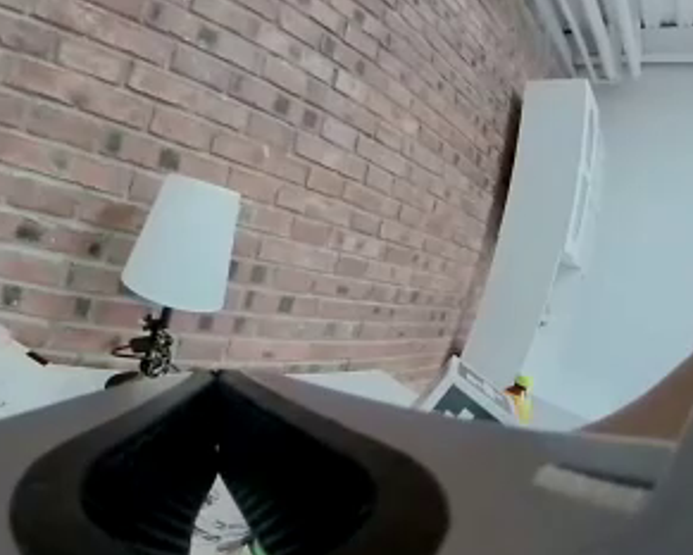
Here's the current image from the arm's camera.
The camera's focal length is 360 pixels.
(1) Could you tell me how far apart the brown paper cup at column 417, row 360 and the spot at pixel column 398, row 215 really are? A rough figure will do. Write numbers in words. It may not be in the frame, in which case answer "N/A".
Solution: N/A
